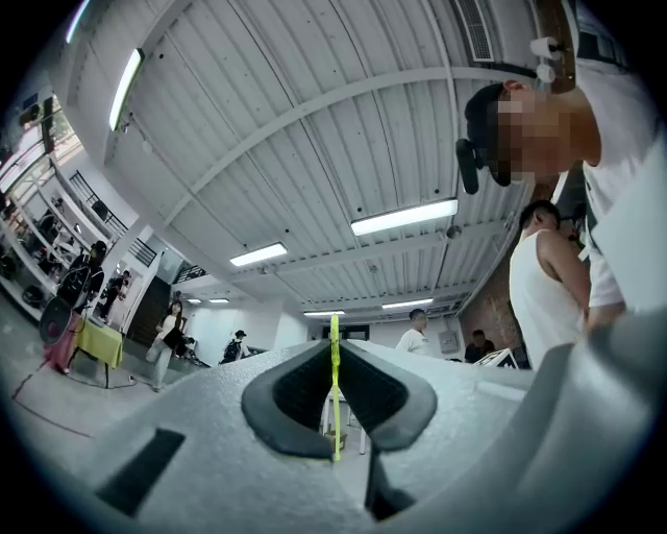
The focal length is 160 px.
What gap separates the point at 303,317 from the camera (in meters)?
4.98

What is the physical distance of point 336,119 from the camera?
4.055 ft

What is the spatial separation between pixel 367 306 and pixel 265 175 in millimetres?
3851

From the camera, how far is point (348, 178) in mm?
1750

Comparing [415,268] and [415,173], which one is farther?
[415,268]

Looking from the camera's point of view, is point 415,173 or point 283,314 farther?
point 283,314

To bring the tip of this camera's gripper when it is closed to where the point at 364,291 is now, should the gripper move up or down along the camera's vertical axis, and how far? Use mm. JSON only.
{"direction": "down", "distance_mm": 666}

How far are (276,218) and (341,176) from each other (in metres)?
1.16

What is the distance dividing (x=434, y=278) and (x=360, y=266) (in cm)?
192.2

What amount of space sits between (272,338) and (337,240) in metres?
3.06

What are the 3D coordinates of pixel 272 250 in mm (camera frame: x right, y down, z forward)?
(-876, -191, 2185)

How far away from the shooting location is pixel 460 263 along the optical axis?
2901mm

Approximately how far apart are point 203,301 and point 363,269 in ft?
22.36

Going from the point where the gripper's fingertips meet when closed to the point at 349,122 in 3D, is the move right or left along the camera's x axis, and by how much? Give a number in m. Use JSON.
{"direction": "right", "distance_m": 0.155}

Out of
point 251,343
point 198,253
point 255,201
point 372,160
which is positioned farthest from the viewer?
point 251,343

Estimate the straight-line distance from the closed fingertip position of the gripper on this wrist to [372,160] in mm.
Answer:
1925

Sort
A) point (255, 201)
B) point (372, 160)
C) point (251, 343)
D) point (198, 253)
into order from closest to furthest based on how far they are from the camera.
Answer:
point (372, 160) < point (255, 201) < point (198, 253) < point (251, 343)

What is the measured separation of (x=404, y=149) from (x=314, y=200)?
1.26 metres

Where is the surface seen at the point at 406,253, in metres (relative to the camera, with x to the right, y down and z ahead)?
(1.377, -0.189, 2.787)

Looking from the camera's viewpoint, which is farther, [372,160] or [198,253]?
[198,253]

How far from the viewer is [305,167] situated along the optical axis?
1.66m

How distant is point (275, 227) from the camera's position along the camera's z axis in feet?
7.98

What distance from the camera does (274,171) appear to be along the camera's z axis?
169.5cm

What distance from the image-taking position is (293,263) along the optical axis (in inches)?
121.56

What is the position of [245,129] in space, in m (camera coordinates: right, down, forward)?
(-0.954, -1.461, 1.271)

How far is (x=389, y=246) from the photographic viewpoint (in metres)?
2.47

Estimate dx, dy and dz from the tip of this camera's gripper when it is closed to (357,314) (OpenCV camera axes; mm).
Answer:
(759, 1517, 4627)
